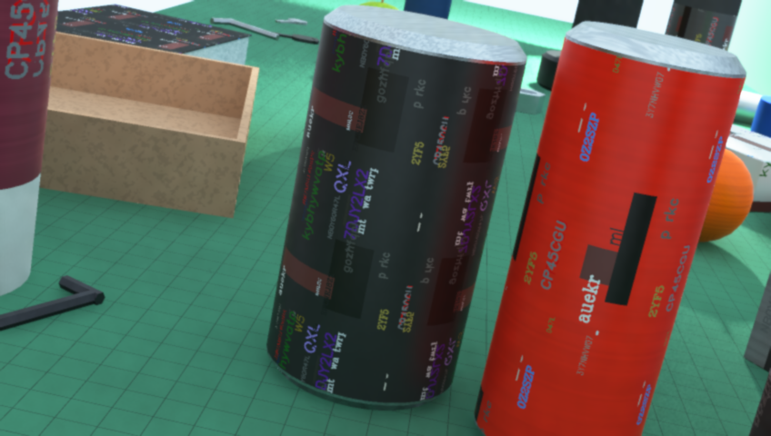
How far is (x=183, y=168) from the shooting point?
50.1cm

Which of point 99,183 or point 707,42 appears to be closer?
point 99,183

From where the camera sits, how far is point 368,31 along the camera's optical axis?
0.317 m

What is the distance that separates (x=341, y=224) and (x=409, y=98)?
45 millimetres

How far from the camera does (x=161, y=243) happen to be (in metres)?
0.458

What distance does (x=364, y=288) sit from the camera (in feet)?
1.091

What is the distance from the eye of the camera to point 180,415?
0.322 metres

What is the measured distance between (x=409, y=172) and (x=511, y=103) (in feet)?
0.132

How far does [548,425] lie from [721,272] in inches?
11.64

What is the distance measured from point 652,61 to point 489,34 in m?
0.072

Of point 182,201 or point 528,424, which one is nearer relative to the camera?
point 528,424

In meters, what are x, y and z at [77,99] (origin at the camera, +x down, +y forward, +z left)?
(-0.073, 0.664, 0.190)

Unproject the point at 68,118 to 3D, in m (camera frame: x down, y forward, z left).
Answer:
(-0.045, 0.489, 0.144)

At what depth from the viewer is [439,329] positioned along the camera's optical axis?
13.57 inches

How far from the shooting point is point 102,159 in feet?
1.628

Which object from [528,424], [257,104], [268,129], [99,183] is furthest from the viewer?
[257,104]

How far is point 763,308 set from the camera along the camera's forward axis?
0.453m

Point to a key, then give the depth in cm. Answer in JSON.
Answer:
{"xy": [300, 38], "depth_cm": 109.6}
